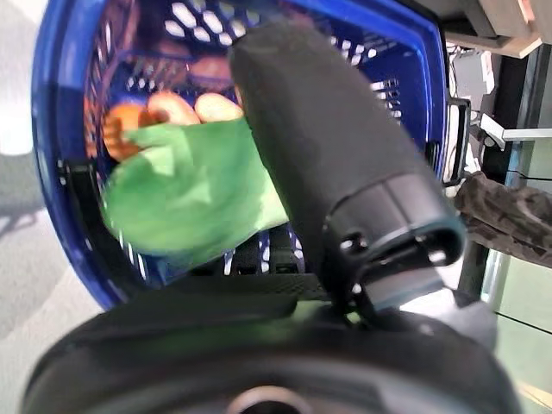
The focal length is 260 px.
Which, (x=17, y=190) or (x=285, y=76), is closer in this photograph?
(x=285, y=76)

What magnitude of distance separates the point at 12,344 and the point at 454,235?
601 mm

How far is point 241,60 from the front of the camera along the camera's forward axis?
0.083m

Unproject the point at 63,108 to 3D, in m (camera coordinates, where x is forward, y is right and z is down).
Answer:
(0.133, -0.107, -0.048)

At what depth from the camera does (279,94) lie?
0.070 meters

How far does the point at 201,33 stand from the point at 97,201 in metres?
0.205

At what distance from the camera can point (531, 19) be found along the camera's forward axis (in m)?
0.309

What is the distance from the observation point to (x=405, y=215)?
0.051 metres

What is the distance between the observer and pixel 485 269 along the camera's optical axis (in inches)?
67.26

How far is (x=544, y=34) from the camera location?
31.4 centimetres

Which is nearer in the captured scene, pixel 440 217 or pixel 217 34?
pixel 440 217

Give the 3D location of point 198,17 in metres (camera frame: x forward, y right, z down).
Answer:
(0.233, -0.067, -0.164)

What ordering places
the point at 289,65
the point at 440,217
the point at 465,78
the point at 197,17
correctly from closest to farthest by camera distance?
1. the point at 440,217
2. the point at 289,65
3. the point at 197,17
4. the point at 465,78

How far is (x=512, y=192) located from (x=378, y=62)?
1.026 meters

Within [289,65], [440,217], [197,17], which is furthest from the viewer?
[197,17]

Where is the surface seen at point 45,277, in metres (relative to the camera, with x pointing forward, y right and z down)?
(0.407, -0.359, 0.120)

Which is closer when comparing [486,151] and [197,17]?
[197,17]

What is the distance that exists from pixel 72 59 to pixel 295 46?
12.9 centimetres

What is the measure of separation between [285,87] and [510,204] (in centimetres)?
131.2

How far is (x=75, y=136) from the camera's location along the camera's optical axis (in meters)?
0.137

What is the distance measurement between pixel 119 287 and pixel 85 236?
0.034 m

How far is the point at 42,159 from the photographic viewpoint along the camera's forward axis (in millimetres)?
127

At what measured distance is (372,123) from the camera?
0.061 meters
